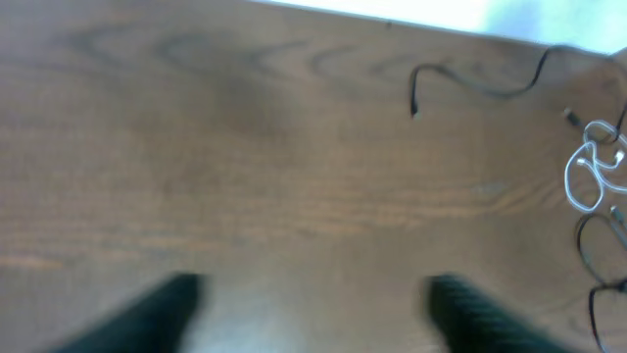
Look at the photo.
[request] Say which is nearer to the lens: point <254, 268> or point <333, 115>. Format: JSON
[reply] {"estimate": "point <254, 268>"}
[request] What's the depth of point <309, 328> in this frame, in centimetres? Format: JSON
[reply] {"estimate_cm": 37.3}
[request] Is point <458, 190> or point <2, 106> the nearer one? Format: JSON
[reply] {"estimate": "point <2, 106>"}
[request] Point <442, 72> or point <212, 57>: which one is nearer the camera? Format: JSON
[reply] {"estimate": "point <212, 57>"}
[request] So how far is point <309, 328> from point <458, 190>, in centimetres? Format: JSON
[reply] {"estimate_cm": 31.0}
